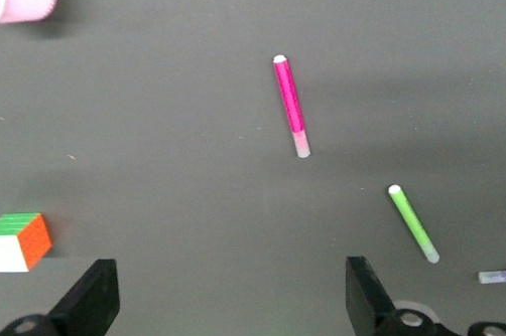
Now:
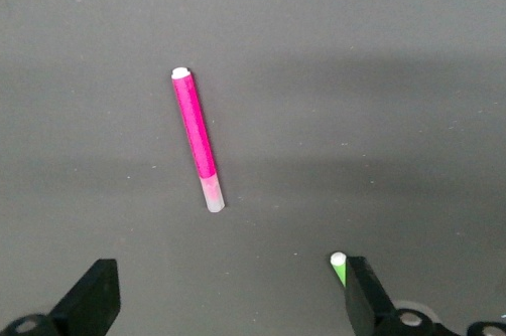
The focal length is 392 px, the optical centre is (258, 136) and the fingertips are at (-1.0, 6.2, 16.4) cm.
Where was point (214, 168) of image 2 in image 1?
[303, 125]
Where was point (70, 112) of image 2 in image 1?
[201, 93]
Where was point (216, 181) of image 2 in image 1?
[304, 135]
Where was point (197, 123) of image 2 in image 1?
[291, 93]
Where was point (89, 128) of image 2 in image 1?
[214, 103]
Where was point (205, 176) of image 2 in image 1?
[296, 131]
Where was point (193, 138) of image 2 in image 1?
[288, 103]
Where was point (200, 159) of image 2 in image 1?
[293, 118]
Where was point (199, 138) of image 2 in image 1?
[292, 103]
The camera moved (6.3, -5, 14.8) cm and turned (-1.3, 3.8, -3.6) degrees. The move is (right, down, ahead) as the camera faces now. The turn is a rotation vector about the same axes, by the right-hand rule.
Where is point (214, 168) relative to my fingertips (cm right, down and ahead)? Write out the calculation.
Match in image 1: (303, 125)
Lens distortion: small
Without the rotation = (303, 125) rotated by (1.3, -3.8, 3.6) degrees = (278, 118)
Shift in x = 278 − 214 = 64 px
Pixels from centre = 278 − 258 = 20 px
Depth = (focal length × move right − pixels from centre × move ahead) / shift = (392 × 6.3 − 20 × 14.8) / 64 = (2469.6 − 296) / 64 = 2173.6 / 64 = 34.0 cm
Right of the camera = (x − centre x) × depth / focal length = (214 − 258) × 34.0 / 392 = -3.8 cm
Down from the camera = (y − centre y) × depth / focal length = (168 − 136) × 34.0 / 392 = 2.8 cm
From the fingertips = (right, down, depth) − fingertips = (-3.8, 2.8, 34.0) − (-1.0, 6.2, 16.4) = (-2.8, -3.4, 17.6) cm
Between the fingers? no
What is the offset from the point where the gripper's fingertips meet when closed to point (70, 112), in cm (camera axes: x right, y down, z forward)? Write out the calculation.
Match in image 1: (201, 93)
Lens distortion: small
Without the rotation = (201, 93) rotated by (1.3, -3.8, 3.6) degrees = (177, 79)
Shift in x = 177 − 70 = 107 px
Pixels from centre = 177 − 258 = -81 px
Depth = (focal length × move right − pixels from centre × move ahead) / shift = (392 × 6.3 − (-81) × 14.8) / 107 = (2469.6 − (-1198.8)) / 107 = 3668.4 / 107 = 34.3 cm
Right of the camera ≈ -16.6 cm
Down from the camera ≈ -2.1 cm
From the fingertips = (right, down, depth) − fingertips = (-16.6, -2.1, 34.3) − (-1.0, 6.2, 16.4) = (-15.6, -8.3, 17.9) cm
Between the fingers? no
